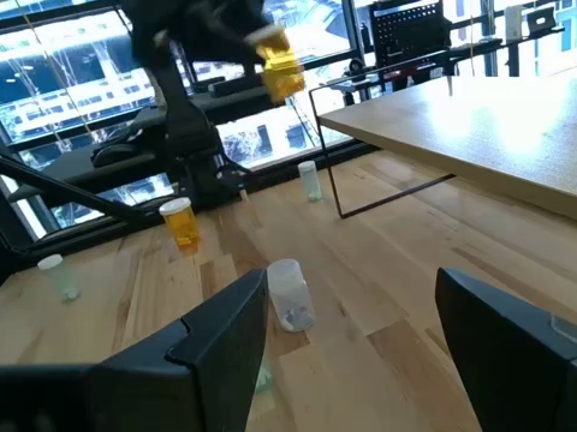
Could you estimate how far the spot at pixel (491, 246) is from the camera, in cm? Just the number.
38.5
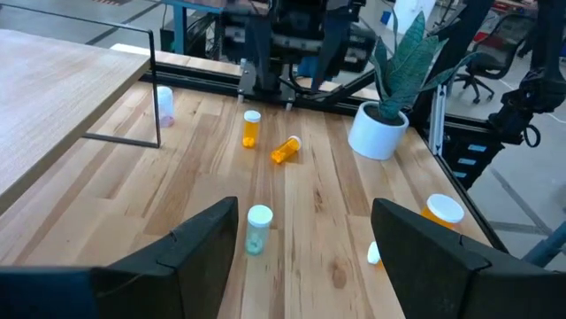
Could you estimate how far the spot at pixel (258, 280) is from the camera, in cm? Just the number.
32.3
